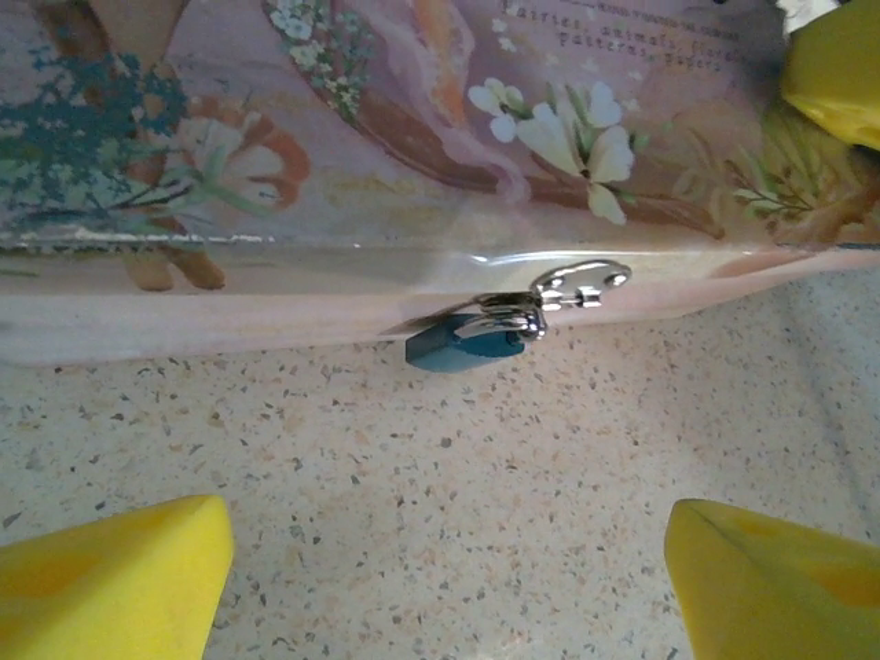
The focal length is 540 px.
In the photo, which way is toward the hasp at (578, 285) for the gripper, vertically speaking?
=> up
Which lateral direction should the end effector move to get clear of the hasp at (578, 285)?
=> left
